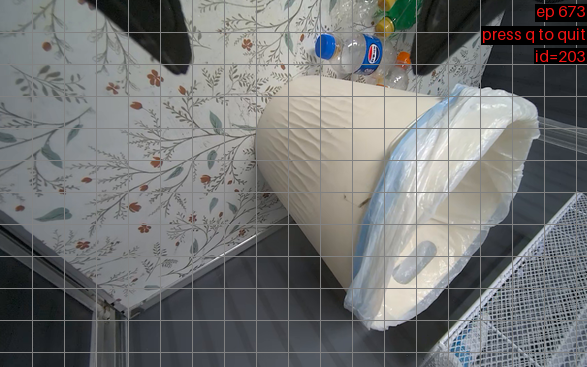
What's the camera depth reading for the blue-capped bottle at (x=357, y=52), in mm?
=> 366
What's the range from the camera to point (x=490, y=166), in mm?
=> 287
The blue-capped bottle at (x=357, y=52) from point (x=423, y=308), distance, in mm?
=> 374
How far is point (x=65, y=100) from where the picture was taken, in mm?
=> 259
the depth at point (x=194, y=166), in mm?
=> 366
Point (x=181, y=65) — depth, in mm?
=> 95
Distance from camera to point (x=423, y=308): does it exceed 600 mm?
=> nope
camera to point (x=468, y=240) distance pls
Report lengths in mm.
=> 335
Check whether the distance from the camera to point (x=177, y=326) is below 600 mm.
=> yep
